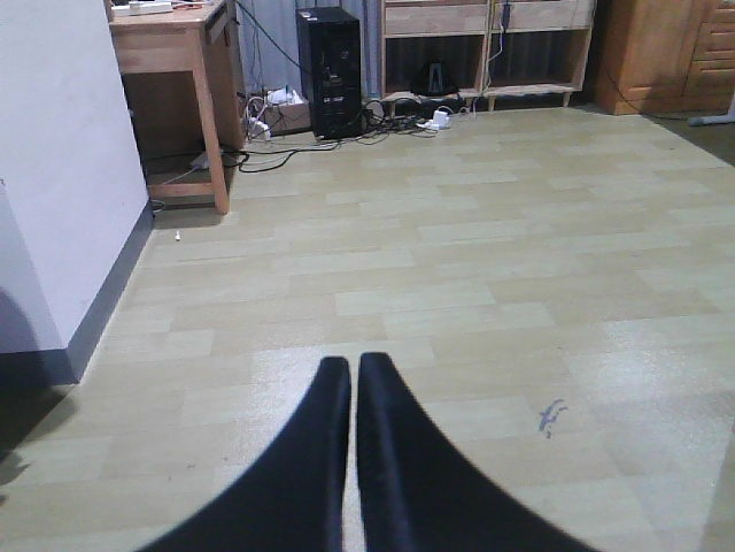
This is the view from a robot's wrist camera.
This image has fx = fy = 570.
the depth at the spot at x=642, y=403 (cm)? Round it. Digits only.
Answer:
131
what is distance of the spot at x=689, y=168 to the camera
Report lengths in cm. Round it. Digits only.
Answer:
252
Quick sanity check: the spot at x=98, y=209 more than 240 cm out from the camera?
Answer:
No.
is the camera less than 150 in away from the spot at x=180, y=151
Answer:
Yes.
